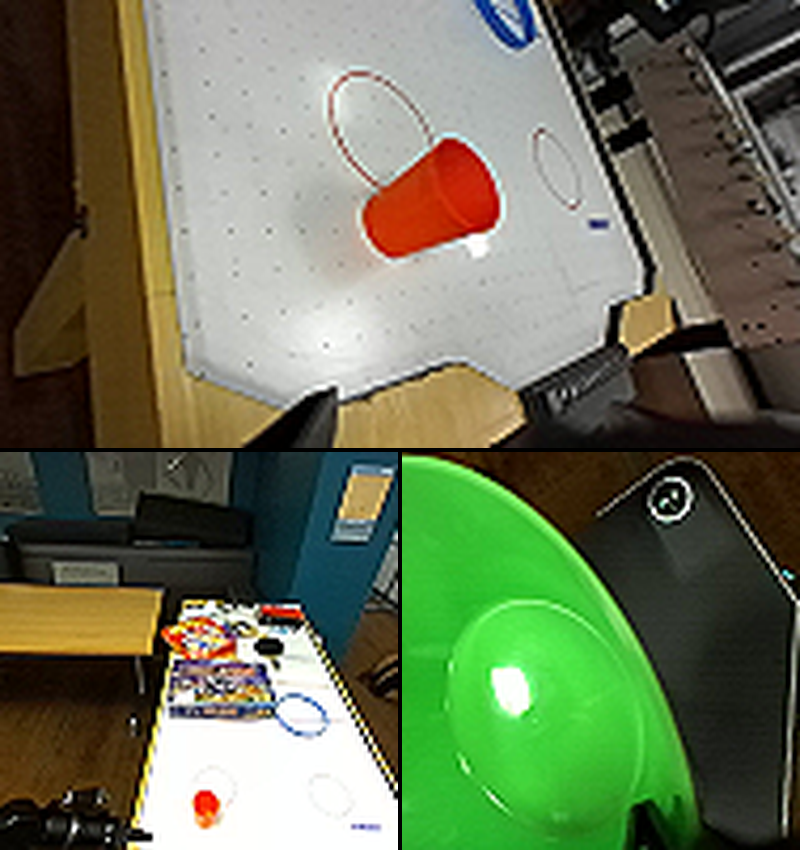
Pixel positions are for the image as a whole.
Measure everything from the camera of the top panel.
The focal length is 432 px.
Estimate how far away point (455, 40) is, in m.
0.545
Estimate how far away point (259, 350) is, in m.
0.243
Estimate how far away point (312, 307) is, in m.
0.275
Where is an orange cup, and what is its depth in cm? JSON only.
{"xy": [436, 207], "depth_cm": 27.9}
